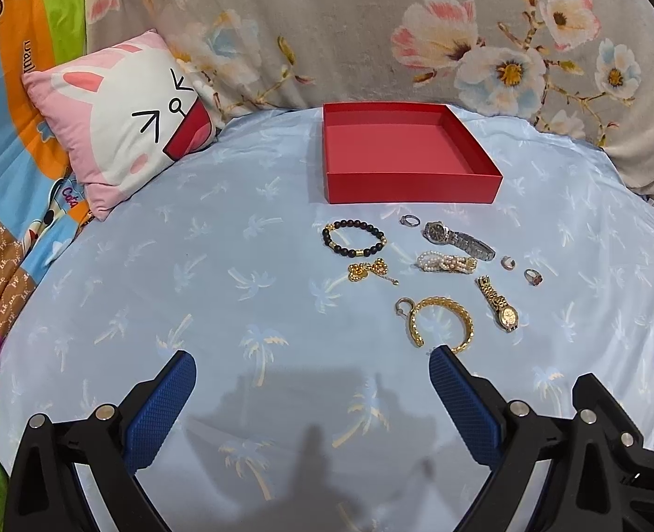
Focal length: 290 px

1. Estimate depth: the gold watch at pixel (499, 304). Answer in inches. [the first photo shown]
Maybe 9.4 inches.
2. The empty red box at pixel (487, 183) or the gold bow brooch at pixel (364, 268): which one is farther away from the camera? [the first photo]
It would be the empty red box.
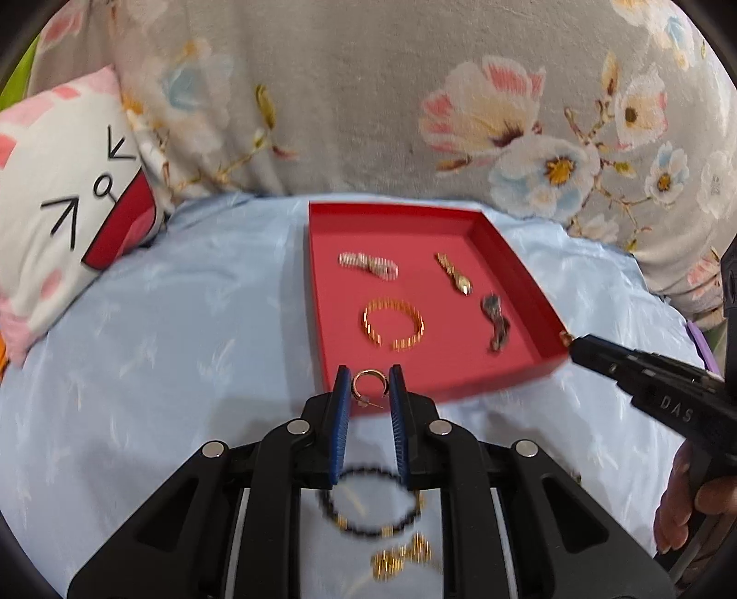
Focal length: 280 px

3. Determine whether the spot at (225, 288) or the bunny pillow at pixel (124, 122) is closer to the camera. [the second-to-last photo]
The spot at (225, 288) is the nearer one.
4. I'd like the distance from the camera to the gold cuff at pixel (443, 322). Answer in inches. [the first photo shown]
It's 9.5 inches away.
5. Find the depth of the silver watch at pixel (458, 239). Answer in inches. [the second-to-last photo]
That's 12.0 inches.
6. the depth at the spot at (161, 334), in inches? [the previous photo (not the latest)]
That's 9.4 inches.
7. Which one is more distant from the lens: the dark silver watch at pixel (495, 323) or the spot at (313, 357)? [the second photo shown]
It's the dark silver watch at pixel (495, 323).
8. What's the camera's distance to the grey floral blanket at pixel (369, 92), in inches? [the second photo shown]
About 12.1 inches from the camera.
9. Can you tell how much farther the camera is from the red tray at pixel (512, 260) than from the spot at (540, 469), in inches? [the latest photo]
That's about 10.6 inches.
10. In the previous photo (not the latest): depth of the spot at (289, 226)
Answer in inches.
It's 13.4 inches away.
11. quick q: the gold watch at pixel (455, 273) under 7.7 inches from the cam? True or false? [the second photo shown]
False
